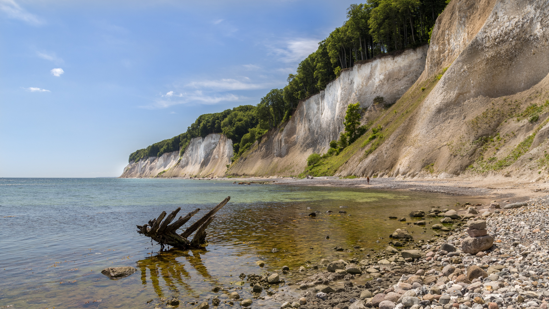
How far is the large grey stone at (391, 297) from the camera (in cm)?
522.7
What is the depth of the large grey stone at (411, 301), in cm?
482.8
